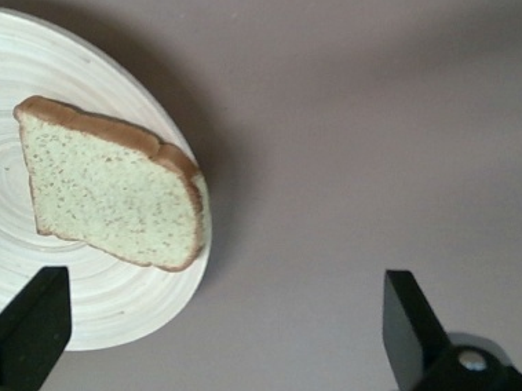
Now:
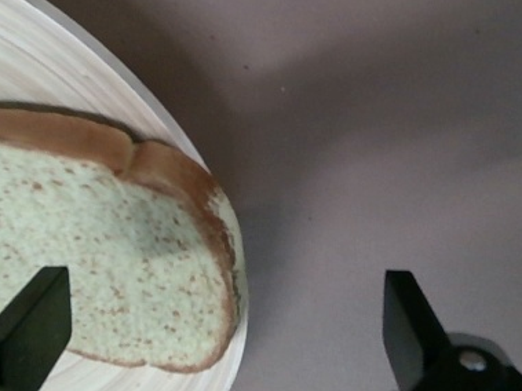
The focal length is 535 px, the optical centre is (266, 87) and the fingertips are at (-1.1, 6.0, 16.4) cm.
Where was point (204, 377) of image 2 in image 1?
[183, 279]
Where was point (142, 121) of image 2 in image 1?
[165, 133]
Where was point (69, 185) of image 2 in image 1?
[125, 161]
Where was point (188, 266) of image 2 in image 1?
[178, 209]
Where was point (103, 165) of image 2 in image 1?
[143, 153]
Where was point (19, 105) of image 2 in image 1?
[103, 116]
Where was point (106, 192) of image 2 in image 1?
[143, 166]
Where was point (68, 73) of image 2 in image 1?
[131, 105]
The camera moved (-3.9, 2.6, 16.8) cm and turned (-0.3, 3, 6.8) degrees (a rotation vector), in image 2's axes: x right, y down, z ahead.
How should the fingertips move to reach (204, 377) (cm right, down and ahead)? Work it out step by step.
Match in image 1: (183, 279)
Lens distortion: small
With the camera's turn undone = (183, 279) rotated by (0.3, -3, -6.8) degrees = (178, 288)
Disparity in y = 288 − 377 = -89 px
Pixels from centre = 288 − 87 = 201 px
Depth = (focal length × move down − pixels from centre × move ahead) / disparity = (535 × 2.6 − 201 × 16.8) / (-89) = (1391 − 3376.8) / (-89) = -1985.8 / (-89) = 22.3 cm
Right of the camera ≈ -2.6 cm
Down from the camera ≈ 12.2 cm
From the fingertips = (right, down, depth) − fingertips = (-2.6, 12.2, 22.3) − (-1.1, 6.0, 16.4) = (-1.5, 6.2, 5.9) cm
Between the fingers? no
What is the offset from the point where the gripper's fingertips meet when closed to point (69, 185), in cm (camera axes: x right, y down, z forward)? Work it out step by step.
Match in image 1: (125, 161)
Lens distortion: small
With the camera's turn undone = (125, 161) rotated by (0.3, -3, -6.8) degrees = (105, 177)
Disparity in x = 105 − 69 = 36 px
Pixels from centre = 105 − 266 = -161 px
Depth = (focal length × move right − pixels from centre × move ahead) / disparity = (535 × (-3.9) − (-161) × 16.8) / 36 = (-2086.5 − (-2704.8)) / 36 = 618.3 / 36 = 17.2 cm
Right of the camera = (x − centre x) × depth / focal length = (69 − 266) × 17.2 / 535 = -6.3 cm
Down from the camera = (y − centre y) × depth / focal length = (185 − 87) × 17.2 / 535 = 3.2 cm
From the fingertips = (right, down, depth) − fingertips = (-6.3, 3.2, 17.2) − (-1.1, 6.0, 16.4) = (-5.2, -2.8, 0.8) cm
Between the fingers? no
